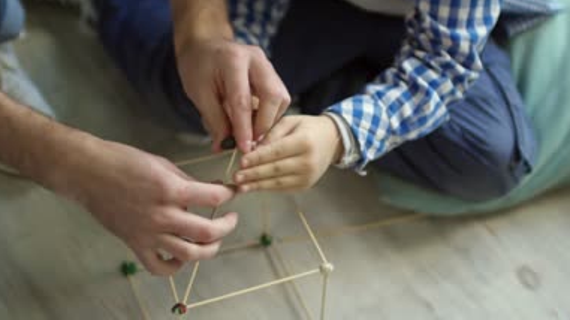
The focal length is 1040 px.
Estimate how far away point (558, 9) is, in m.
1.118
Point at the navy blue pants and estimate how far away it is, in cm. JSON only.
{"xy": [334, 75], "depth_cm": 111.6}
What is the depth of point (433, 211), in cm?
108.6
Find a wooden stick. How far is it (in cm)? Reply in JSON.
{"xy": [253, 289], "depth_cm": 95.7}
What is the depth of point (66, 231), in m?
1.066
